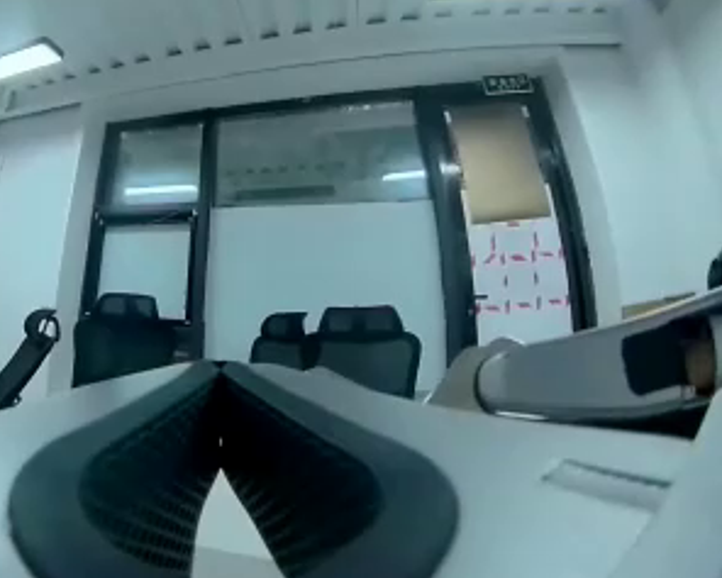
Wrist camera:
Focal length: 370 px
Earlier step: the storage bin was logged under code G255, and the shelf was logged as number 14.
**For this image, determine the depth of the point at (303, 242). Report lengths in centimeters. A rough figure will do. Don't use digits.**
two hundred thirty-four centimetres

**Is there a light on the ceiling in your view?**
Yes, at the upper left.

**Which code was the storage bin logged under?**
The storage bin was logged under code G255.

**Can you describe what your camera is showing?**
Dark gripper fingers are in front of a pale surface, with black office chairs, a large dark-framed window and a door behind, and a pale robot arm on the right.

**Depth estimate for the small dark sign @ (508, 81), please. Report lengths in centimeters. A rough figure will do. Don't use digits.**
two hundred nineteen centimetres

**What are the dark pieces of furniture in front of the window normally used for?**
Sitting on.

